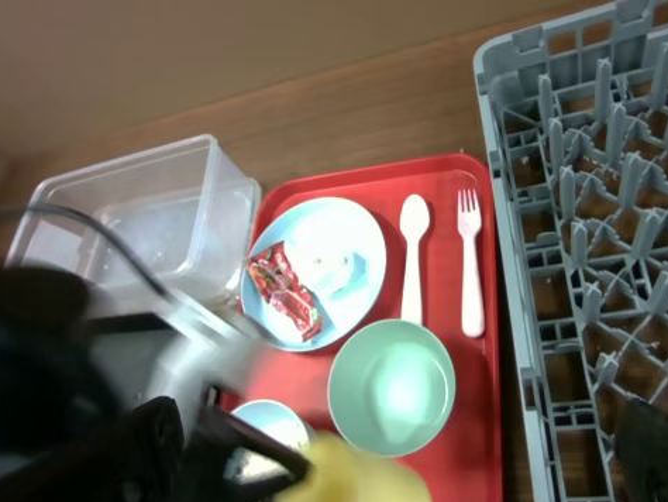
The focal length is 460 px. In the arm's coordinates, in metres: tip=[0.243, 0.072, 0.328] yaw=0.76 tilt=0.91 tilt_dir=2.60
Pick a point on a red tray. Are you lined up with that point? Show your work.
Red tray: pixel (457, 463)
Spot straight below the gripper: (527, 456)
Error right in the picture ≈ -0.060 m
Error up in the picture ≈ -0.005 m
Picture right, in the arm's axes = (cos(yaw), sin(yaw)) = (cos(0.76), sin(0.76)) = (0.725, 0.689)
Picture up, in the arm's axes = (-sin(yaw), cos(yaw)) = (-0.689, 0.725)
Move = error right × picture right + error up × picture up = -0.060 × (0.725, 0.689) + (-0.005) × (-0.689, 0.725) = (-0.040, -0.045) m
Target = tip + move = (0.243, 0.072) + (-0.040, -0.045) = (0.203, 0.027) m
Distance to move = √((-0.040)² + (-0.045)²) = 0.060 m
Lined up (within 0.02 m)? 0.060 ≥ 0.02, so no
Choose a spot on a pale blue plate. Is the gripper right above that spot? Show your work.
Pale blue plate: pixel (344, 305)
Spot straight below the gripper: (527, 456)
Error right in the picture ≈ -0.176 m
Error up in the picture ≈ 0.150 m
Picture right, in the arm's axes = (cos(yaw), sin(yaw)) = (cos(0.76), sin(0.76)) = (0.725, 0.689)
Picture up, in the arm's axes = (-sin(yaw), cos(yaw)) = (-0.689, 0.725)
Move = error right × picture right + error up × picture up = -0.176 × (0.725, 0.689) + 0.150 × (-0.689, 0.725) = (-0.231, -0.013) m
Target = tip + move = (0.243, 0.072) + (-0.231, -0.013) = (0.012, 0.059) m
Distance to move = √((-0.231)² + (-0.013)²) = 0.231 m
Lined up (within 0.02 m)? 0.231 ≥ 0.02, so no
